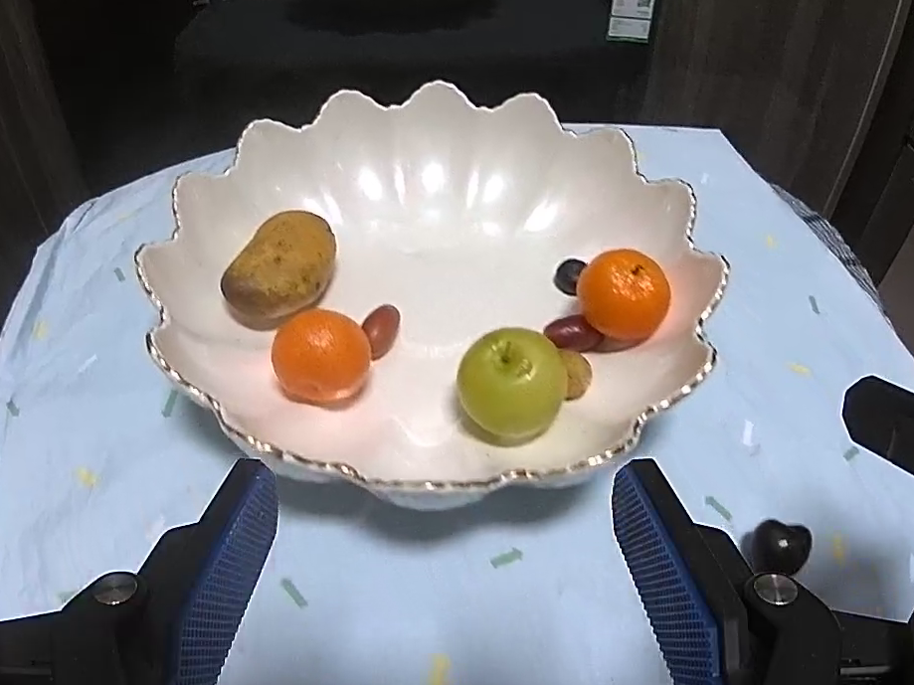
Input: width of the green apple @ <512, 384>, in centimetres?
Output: Around 4.7 centimetres, I'd say.
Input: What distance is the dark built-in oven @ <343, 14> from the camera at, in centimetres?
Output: Roughly 48.9 centimetres.
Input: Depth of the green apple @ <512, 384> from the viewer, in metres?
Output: I'd estimate 0.251 metres.
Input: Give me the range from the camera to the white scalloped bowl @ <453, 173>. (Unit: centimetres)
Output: That's 38.8 centimetres.
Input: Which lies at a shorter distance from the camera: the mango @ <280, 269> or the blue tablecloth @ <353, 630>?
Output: Closer: the blue tablecloth
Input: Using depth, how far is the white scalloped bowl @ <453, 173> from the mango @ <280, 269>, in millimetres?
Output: They're about 140 millimetres apart.
